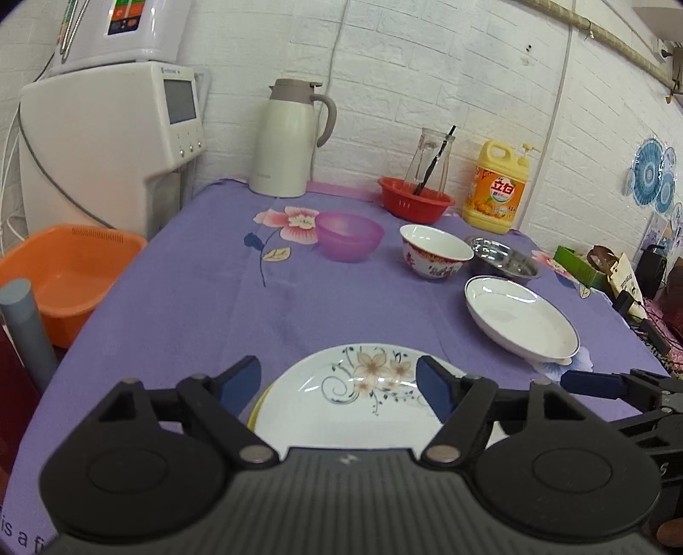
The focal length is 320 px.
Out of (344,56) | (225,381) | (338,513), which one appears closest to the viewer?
(338,513)

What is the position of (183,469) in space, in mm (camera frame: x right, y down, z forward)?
(-33, 37, 49)

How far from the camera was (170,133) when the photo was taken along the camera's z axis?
0.472m

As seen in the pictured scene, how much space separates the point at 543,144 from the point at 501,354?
2.610 ft

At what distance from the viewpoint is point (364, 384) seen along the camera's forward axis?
0.234m

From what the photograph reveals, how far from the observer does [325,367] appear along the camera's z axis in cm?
22.2

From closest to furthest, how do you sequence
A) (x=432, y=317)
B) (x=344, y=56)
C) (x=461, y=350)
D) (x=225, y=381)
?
(x=225, y=381) < (x=461, y=350) < (x=432, y=317) < (x=344, y=56)

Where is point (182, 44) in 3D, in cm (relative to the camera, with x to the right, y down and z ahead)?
(-41.4, -58.3, 52.4)

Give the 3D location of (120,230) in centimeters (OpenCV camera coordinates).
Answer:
(-47.2, -10.8, 51.7)

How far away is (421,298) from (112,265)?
60.3cm

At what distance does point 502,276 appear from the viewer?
444 mm

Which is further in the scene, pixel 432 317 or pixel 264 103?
pixel 264 103

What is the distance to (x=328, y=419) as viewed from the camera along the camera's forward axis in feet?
0.680

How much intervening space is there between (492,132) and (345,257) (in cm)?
64.0

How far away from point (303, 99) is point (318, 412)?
593 millimetres

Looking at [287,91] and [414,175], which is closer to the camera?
[287,91]

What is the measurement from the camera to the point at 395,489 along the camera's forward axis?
0.050m

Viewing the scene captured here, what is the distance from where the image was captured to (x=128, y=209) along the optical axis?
1.668ft

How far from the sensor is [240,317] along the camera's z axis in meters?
0.292

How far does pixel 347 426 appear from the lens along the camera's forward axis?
0.209 meters

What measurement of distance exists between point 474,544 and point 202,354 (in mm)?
250

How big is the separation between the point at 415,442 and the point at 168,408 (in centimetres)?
17.9

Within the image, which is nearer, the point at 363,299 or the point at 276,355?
the point at 276,355
